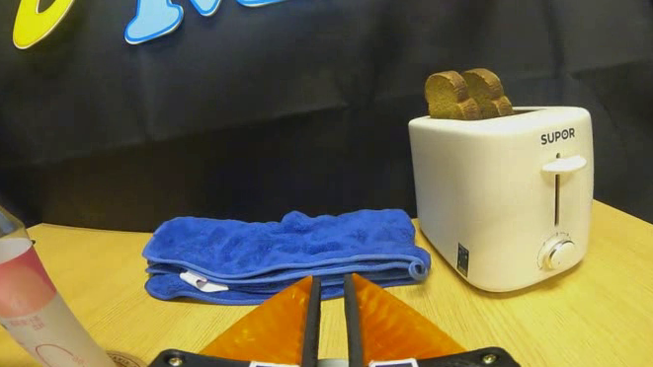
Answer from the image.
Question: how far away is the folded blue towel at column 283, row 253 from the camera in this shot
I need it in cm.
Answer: I'd estimate 32.3 cm.

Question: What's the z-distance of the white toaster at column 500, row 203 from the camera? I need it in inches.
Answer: Estimated at 8.1 in.

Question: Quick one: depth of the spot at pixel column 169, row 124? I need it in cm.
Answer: Close to 41.8 cm.

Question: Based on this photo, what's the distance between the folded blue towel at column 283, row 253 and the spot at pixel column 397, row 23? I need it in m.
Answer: The distance is about 0.365 m.

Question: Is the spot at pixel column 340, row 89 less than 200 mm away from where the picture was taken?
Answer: Nope.

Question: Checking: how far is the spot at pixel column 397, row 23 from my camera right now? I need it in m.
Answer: Maybe 0.373 m.

